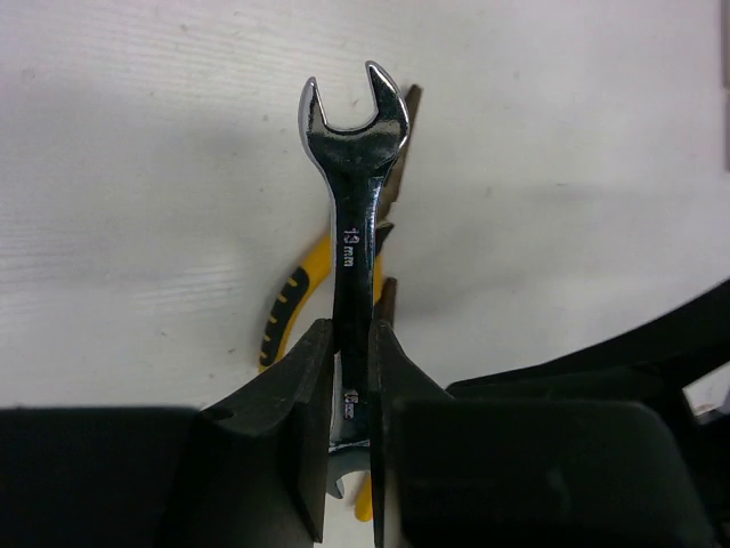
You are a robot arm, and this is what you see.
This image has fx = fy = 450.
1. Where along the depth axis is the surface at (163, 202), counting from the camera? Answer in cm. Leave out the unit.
18.3
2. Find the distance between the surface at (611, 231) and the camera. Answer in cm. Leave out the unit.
33.5
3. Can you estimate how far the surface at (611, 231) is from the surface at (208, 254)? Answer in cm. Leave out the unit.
29.2
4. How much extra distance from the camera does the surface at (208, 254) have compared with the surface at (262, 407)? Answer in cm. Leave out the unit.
12.2
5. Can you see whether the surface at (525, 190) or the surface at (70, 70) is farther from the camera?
surface at (525, 190)
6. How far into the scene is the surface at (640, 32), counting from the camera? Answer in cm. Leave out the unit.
28.2
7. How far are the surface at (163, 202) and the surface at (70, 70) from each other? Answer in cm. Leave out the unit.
5.4
